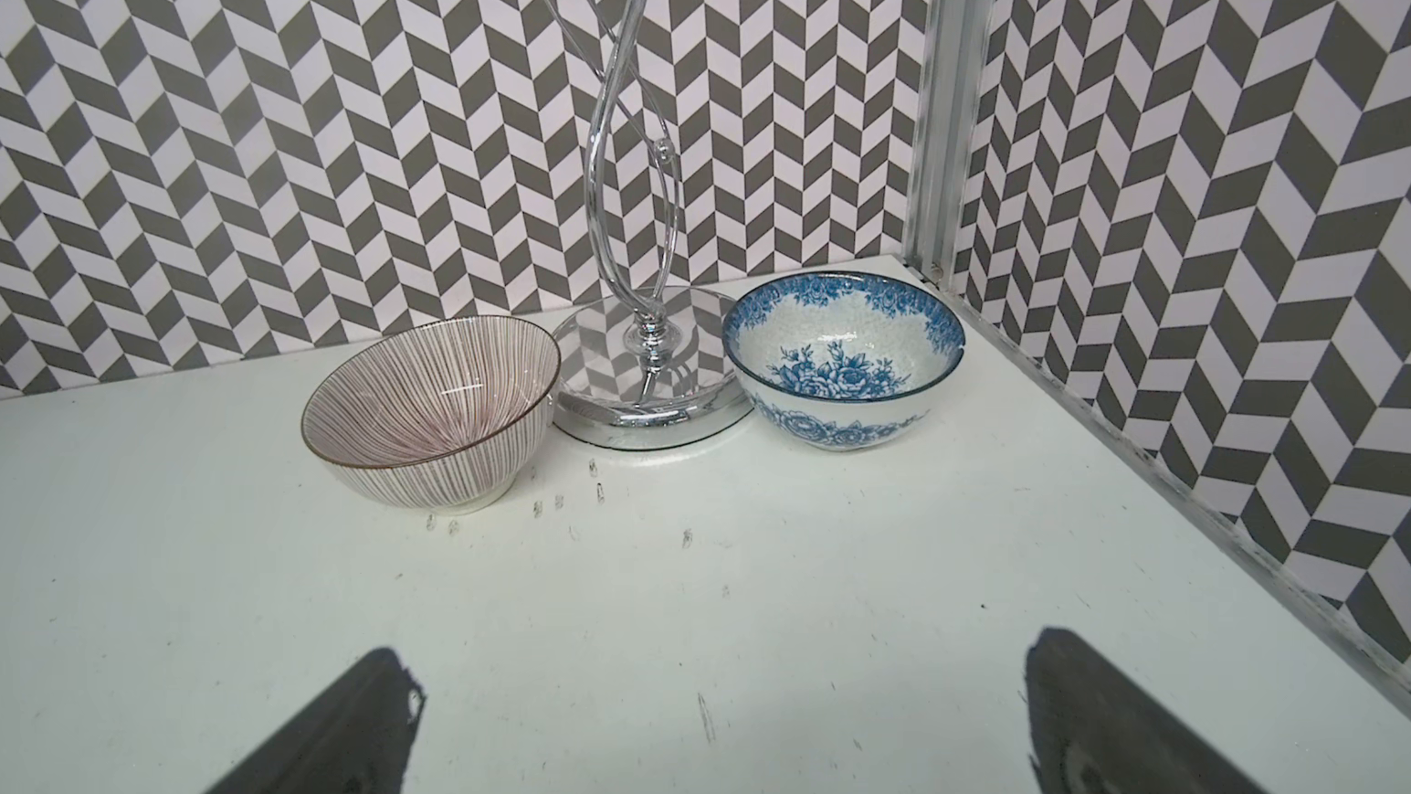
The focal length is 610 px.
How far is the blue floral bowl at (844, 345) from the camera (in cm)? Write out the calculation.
Real span ~ 13.0 cm
Edge pixels: (749, 292), (930, 408)
Apparent span = sqrt((930 - 749)**2 + (408 - 292)**2) = 215 px
Distance from the camera = focal length * real span / apparent span = 610 * 13.0 / 215 = 36.9 cm
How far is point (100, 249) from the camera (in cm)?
44.2
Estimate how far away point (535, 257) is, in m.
0.512
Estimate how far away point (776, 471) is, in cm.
32.5
